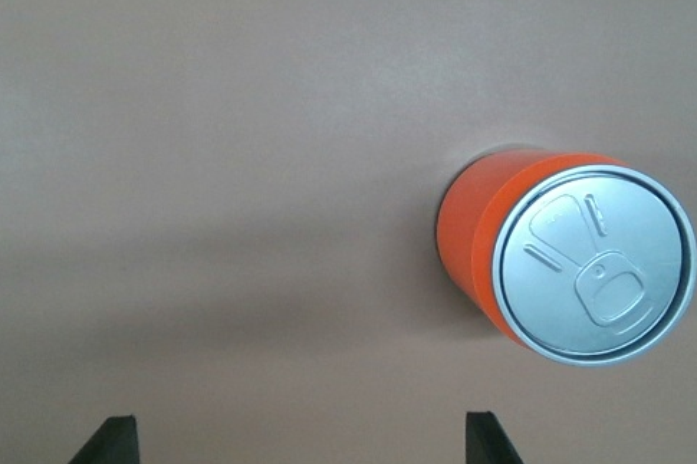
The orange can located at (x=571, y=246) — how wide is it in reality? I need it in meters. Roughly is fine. 0.16 meters
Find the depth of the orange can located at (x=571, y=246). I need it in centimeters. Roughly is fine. 44 centimeters
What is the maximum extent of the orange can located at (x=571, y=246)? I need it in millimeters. 241 millimeters
